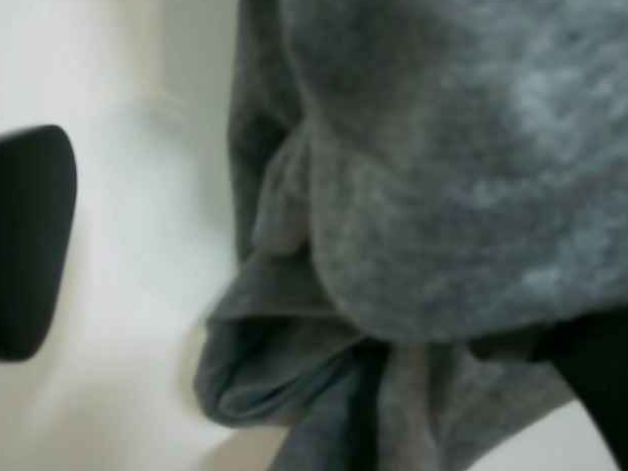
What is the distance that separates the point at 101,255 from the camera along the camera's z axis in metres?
0.177

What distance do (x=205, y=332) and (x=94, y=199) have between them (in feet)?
0.184

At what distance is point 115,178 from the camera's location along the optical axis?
0.526 ft

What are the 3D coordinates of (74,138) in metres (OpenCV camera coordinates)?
(-0.072, -0.029, 0.157)

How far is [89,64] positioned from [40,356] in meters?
0.125

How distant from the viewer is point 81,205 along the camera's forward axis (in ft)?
0.553

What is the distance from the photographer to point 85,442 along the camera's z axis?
232 millimetres

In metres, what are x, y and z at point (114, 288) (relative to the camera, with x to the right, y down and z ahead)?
(-0.068, 0.018, 0.183)

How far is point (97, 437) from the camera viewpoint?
0.228 metres

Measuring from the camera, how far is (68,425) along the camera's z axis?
22.9 cm

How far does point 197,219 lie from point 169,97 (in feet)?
0.122

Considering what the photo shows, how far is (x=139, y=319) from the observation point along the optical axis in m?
0.188

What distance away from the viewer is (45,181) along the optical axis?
88 millimetres

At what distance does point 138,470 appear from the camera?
234mm

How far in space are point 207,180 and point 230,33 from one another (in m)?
0.042

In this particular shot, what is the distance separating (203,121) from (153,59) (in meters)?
0.021

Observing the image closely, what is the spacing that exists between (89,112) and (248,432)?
0.123 meters

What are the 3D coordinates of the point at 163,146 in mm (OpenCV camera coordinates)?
(-43, -25, 151)
